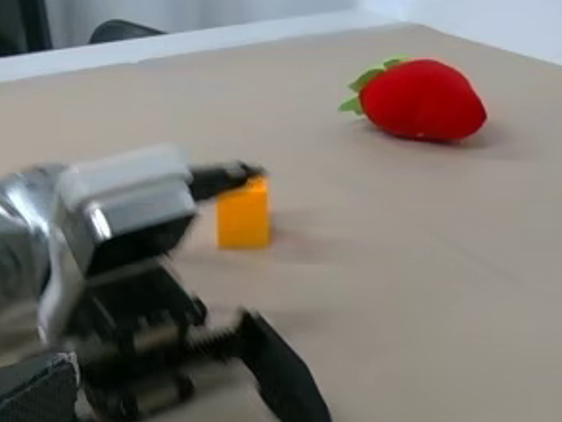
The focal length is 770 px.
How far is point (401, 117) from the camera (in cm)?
58.0
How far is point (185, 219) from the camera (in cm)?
26.6
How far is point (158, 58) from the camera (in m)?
0.825
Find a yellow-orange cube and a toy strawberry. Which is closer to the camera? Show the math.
Yellow-orange cube: pixel (244, 208), depth: about 43.2 cm
Toy strawberry: pixel (415, 98), depth: about 57.3 cm
Comparison: 43.2 < 57.3
Closer: yellow-orange cube
